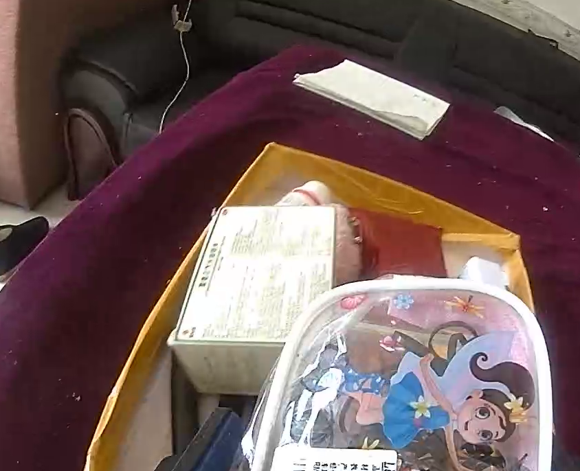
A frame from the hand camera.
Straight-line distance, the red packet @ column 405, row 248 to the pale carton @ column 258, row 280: 13.7 centimeters.
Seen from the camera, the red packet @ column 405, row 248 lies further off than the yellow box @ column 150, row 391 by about 10.9 centimeters.
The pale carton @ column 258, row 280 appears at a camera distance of 20.1 centimeters.
